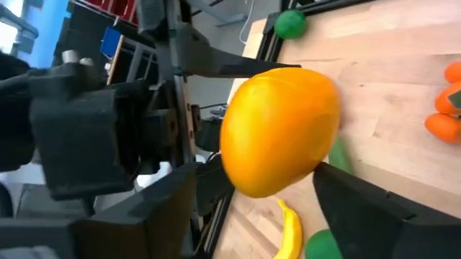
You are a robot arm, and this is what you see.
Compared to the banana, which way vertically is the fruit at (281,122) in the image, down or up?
up
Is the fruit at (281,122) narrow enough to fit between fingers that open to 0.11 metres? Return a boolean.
true
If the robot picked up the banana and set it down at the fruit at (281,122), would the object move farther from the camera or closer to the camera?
closer
